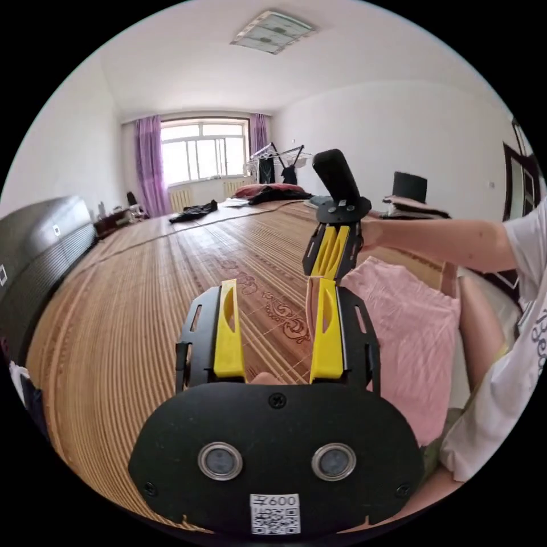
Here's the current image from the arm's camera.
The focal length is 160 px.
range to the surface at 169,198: 341.9 cm
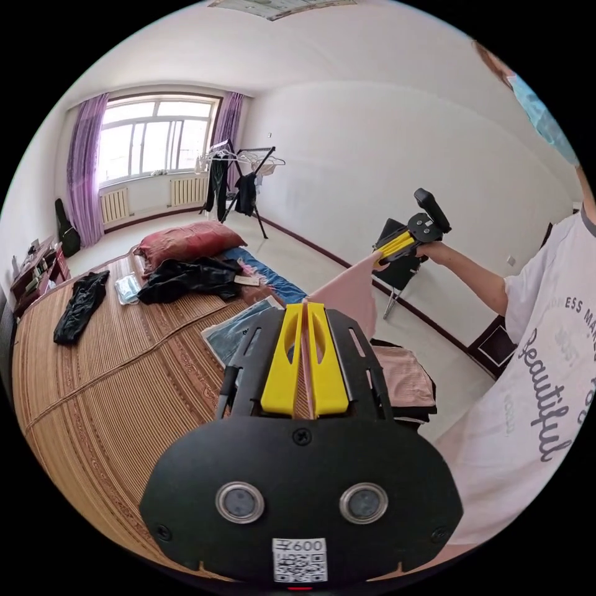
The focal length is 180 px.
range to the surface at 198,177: 298.1 cm
